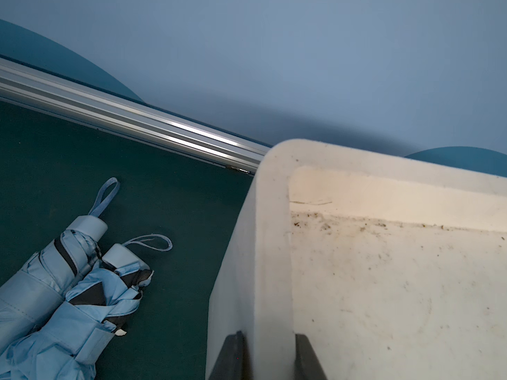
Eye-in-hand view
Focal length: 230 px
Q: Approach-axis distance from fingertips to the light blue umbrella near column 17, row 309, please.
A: approximately 10.0cm
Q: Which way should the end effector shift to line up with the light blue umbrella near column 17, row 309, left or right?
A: left
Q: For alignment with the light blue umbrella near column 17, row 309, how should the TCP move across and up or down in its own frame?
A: 24.4cm left, 9.6cm down
